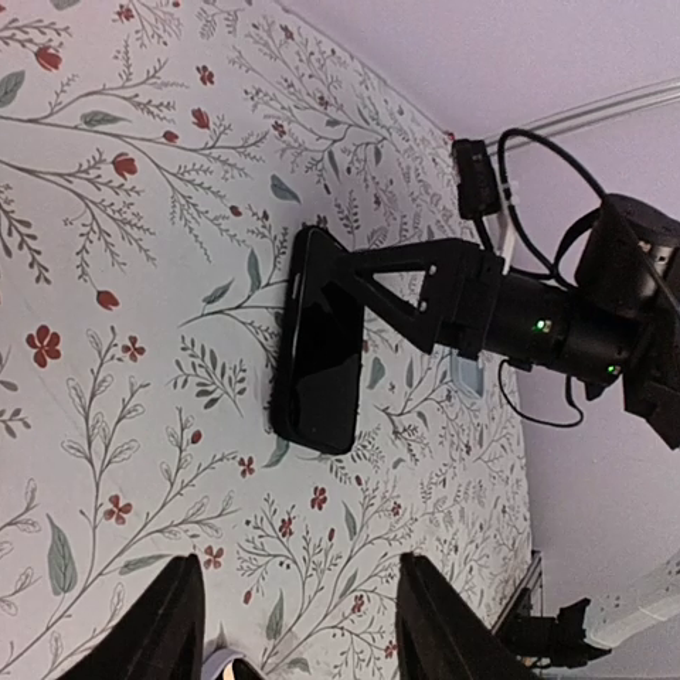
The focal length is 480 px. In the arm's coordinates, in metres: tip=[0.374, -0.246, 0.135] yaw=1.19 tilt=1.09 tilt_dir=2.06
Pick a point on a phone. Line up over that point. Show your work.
Phone: pixel (320, 353)
Where the gripper would land: (55, 518)
Gap right in the picture ≈ 0.167 m
Gap up in the picture ≈ 0.104 m
Picture right, in the arm's axes = (cos(yaw), sin(yaw)) = (cos(1.19), sin(1.19)) = (0.372, 0.928)
Picture up, in the arm's axes = (-sin(yaw), cos(yaw)) = (-0.928, 0.372)
Move = gap right × picture right + gap up × picture up = 0.167 × (0.372, 0.928) + 0.104 × (-0.928, 0.372) = (-0.034, 0.194) m
New position = tip + move = (0.374, -0.246) + (-0.034, 0.194) = (0.340, -0.052) m
Distance to move = √((-0.034)² + 0.194²) = 0.197 m
Already lined up (within 0.02 m)? 0.197 ≥ 0.02, so no
